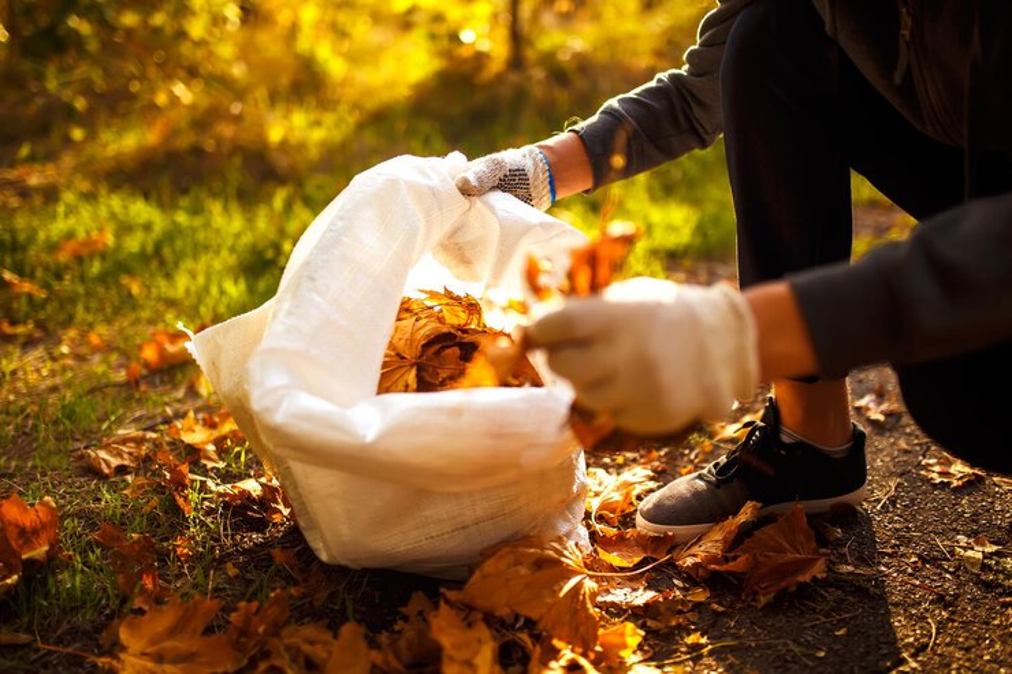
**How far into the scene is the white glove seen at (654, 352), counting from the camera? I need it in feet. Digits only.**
3.9

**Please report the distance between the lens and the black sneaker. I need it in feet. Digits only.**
5.5

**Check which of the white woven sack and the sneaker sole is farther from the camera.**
sneaker sole

